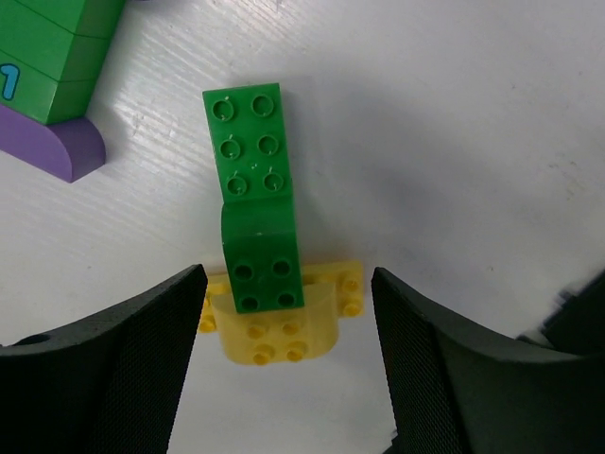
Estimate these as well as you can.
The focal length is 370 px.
(1) Which would the camera see as farther away: the point at (72, 121) or the point at (539, 408)? Format: JSON
Solution: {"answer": "point at (72, 121)"}
(2) Which lies at the greater depth: the point at (35, 87) or the point at (579, 20)? Format: JSON
Solution: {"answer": "point at (579, 20)"}
(3) Which is closest to the camera between the point at (552, 95) and the point at (23, 133)? Format: JSON
Solution: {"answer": "point at (23, 133)"}
(4) At what distance from the camera does the point at (437, 144) appear, in centimetres? Format: JSON
Solution: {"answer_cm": 19}
